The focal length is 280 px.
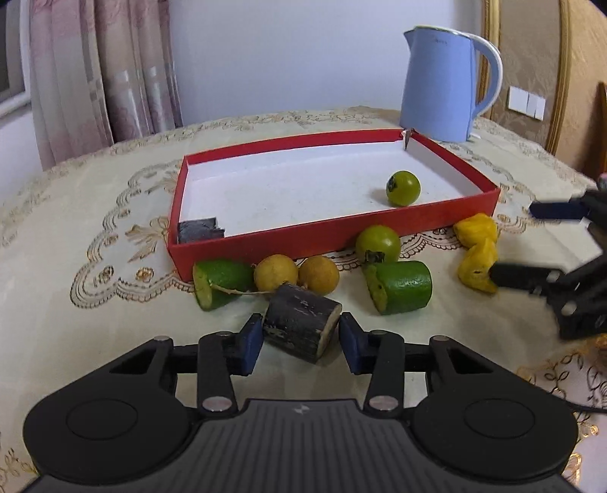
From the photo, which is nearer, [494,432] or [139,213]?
[494,432]

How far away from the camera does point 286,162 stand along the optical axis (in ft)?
1.150

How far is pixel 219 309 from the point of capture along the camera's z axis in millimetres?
181

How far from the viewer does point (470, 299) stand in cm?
18.1

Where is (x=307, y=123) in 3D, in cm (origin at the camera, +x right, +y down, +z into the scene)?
(1.1, -25.0, 51.2)

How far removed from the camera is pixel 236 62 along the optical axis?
1013 millimetres

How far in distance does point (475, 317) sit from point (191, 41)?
139.2 centimetres

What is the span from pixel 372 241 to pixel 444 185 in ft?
0.625

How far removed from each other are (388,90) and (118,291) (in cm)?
129.0

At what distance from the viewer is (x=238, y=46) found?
966 mm

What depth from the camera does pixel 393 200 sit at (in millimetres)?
265

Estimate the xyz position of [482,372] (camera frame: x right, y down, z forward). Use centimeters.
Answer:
(5.6, 3.7, 6.9)

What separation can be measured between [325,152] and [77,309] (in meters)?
0.335

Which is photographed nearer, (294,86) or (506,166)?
(506,166)

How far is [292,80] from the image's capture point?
3.507 feet

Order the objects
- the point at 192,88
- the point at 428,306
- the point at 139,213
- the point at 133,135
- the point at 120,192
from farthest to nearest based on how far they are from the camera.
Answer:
the point at 192,88 → the point at 133,135 → the point at 120,192 → the point at 139,213 → the point at 428,306

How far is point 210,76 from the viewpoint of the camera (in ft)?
3.443

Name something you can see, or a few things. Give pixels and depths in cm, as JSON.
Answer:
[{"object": "blue kettle", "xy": [440, 83], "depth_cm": 41.1}, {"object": "embroidered tablecloth", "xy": [95, 212], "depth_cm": 28.9}, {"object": "red box", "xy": [266, 239], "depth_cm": 19.1}]
